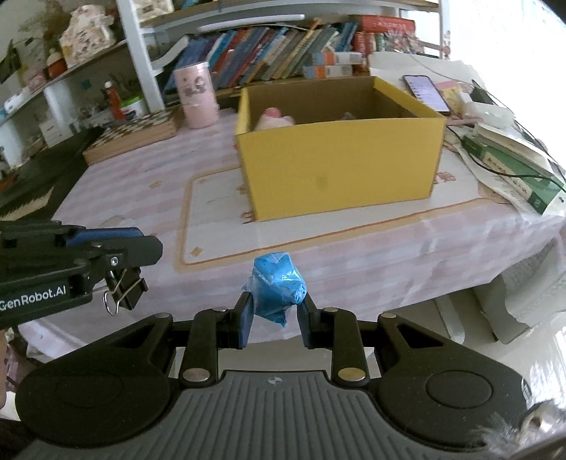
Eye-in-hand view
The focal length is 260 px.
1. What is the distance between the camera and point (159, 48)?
approx. 72.5 cm
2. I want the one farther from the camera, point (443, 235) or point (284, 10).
point (284, 10)
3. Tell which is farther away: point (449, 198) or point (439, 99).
point (439, 99)
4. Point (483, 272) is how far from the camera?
approx. 35.7 cm
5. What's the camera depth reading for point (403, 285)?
approx. 33.5 cm
